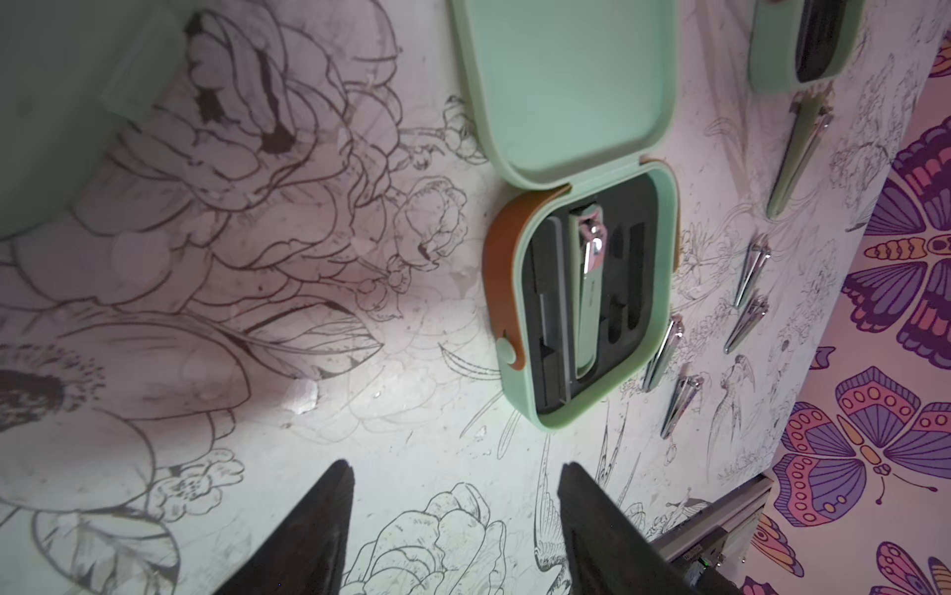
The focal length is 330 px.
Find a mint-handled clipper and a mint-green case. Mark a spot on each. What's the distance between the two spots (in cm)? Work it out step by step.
Mint-handled clipper: at (589, 246), depth ≈ 14.2 cm
Mint-green case: at (569, 69), depth ≈ 12.7 cm
Offset across the image ≈ 6.3 cm
Depth offset = 14.2 - 12.7 = 1.5 cm
Straight-line distance = √(offset across the image² + depth offset²) = √(6.3² + 1.5²) = 6.5 cm
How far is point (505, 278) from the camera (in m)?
0.127
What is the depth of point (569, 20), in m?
0.124
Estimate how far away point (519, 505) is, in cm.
19.6
